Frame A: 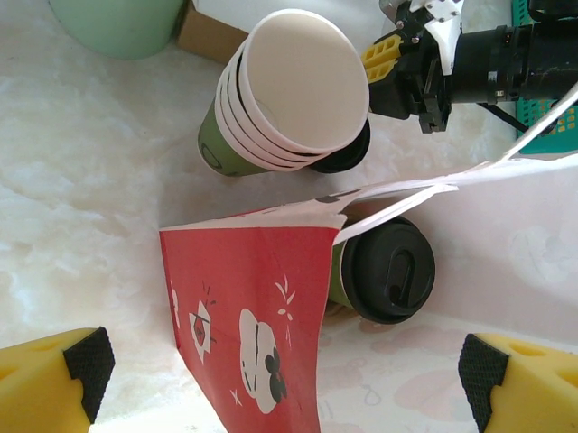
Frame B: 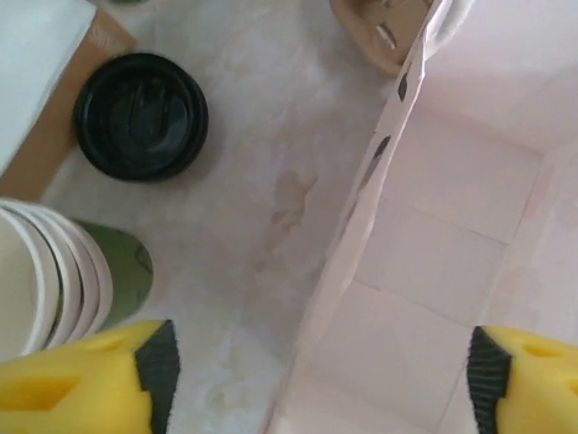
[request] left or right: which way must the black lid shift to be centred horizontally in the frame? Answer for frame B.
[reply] right
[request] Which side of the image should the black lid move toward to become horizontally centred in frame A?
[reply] left
